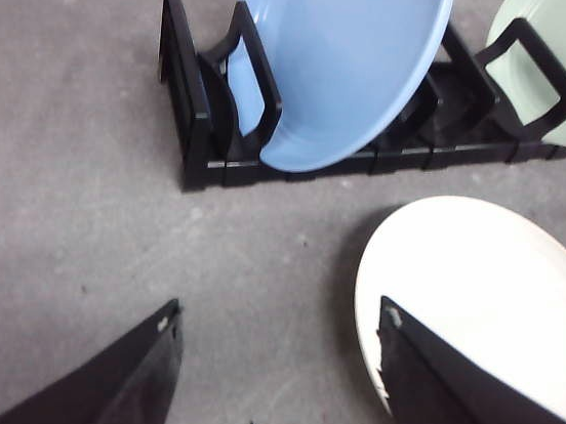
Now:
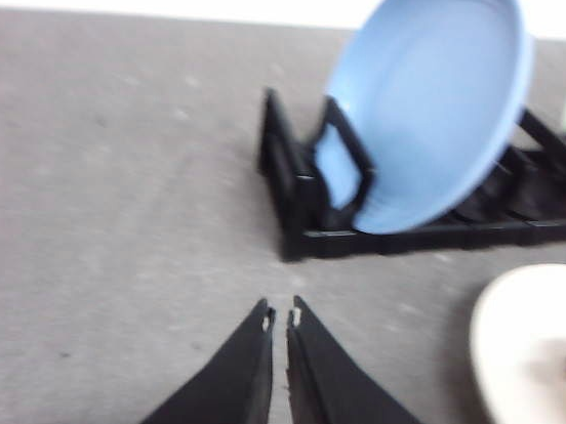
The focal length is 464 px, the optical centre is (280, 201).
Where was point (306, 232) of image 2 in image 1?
[207, 163]
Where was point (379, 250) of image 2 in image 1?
[285, 177]
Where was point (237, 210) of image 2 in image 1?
[134, 129]
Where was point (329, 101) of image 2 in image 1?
[239, 6]
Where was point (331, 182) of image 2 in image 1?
[240, 102]
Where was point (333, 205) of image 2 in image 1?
[240, 128]
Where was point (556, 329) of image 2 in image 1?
[437, 258]
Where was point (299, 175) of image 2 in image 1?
[194, 113]
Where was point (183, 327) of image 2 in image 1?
[69, 268]
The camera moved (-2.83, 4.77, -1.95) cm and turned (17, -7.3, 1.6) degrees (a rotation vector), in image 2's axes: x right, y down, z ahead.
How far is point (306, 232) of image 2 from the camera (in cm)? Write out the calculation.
Same point in image 1: (207, 163)
Lens distortion: small
With the camera's turn undone = (207, 163) rotated by (-17, 7.3, -1.6) degrees = (267, 303)
Shift in y = 303 - 232 = 71 px
Pixels from centre = 303 - 201 = 102 px
Depth = (focal length * move down - pixels from centre * move ahead) / shift = (464 * 4.77 - 102 * (-1.95)) / 71 = (2213.28 - (-198.9)) / 71 = 2412.18 / 71 = 34.0 cm
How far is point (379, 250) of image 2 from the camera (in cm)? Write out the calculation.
Same point in image 1: (285, 177)
Lens distortion: small
With the camera's turn undone = (285, 177) rotated by (-17, 7.3, -1.6) degrees = (347, 317)
Shift in y = 317 - 250 = 67 px
Pixels from centre = 317 - 201 = 116 px
Depth = (focal length * move down - pixels from centre * move ahead) / shift = (464 * 4.77 - 116 * (-1.95)) / 67 = (2213.28 - (-226.2)) / 67 = 2439.48 / 67 = 36.4 cm
